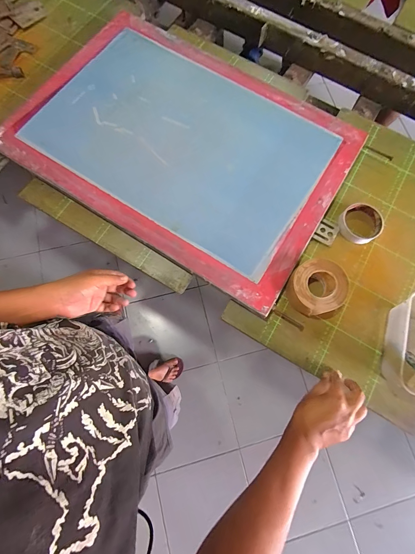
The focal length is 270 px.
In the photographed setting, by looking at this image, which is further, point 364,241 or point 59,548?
point 364,241

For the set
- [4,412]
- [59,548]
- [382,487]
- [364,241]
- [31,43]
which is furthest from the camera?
[382,487]

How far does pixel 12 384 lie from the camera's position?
9.42 inches

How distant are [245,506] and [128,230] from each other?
46.8 centimetres

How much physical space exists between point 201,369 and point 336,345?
0.948 meters

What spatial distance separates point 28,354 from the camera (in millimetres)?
280

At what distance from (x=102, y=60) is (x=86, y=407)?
2.422ft

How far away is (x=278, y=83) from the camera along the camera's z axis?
64.9 centimetres

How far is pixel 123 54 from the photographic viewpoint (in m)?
0.620

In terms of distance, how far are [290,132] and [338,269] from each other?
1.070 ft

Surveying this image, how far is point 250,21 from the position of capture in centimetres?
66.5

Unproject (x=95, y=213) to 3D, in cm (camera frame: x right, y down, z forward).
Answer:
(-23.0, -12.9, 54.3)

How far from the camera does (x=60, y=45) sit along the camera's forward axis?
0.662 m

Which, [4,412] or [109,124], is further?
[109,124]

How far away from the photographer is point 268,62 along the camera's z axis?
710 millimetres

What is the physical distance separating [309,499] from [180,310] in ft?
3.369

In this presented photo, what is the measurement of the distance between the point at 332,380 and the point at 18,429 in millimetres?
444

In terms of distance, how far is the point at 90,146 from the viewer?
0.565 metres

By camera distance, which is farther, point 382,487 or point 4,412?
point 382,487

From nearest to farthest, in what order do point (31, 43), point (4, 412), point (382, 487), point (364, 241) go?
point (4, 412)
point (364, 241)
point (31, 43)
point (382, 487)

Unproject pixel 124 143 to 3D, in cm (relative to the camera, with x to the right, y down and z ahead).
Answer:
(-18.0, -28.6, 56.9)

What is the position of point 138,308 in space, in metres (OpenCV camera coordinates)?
(-0.368, 0.168, 1.425)

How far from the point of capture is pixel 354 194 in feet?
1.941
